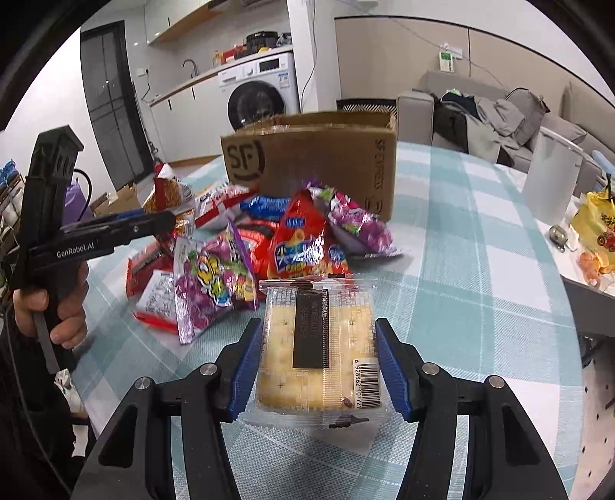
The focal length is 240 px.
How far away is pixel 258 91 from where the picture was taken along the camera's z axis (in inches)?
50.70

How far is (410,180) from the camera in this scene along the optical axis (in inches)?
12.16

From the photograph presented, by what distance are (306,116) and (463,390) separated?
37.6 centimetres

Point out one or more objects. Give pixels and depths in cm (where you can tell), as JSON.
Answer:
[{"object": "white canister", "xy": [549, 180]}, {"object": "purple bag", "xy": [213, 280], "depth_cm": 15.4}, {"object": "yellow bag", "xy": [595, 227]}, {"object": "red crisp bag", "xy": [303, 246], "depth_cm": 15.9}]

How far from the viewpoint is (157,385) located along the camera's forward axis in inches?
2.46

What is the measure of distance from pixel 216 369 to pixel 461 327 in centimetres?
16.0

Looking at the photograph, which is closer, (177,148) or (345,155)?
(345,155)

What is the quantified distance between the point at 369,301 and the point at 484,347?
0.10 meters

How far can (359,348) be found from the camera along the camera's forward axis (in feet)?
0.34

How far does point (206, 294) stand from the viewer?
0.15m

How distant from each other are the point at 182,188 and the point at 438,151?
0.48 m

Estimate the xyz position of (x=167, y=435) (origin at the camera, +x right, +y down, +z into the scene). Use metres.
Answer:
(-0.049, 0.055, 0.049)

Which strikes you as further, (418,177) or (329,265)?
(418,177)

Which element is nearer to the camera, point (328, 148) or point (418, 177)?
point (328, 148)

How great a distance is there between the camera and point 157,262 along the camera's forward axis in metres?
0.20

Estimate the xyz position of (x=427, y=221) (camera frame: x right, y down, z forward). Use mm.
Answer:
(119, -49, 236)

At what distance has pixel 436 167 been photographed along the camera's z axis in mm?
347

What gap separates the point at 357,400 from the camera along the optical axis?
0.09 metres
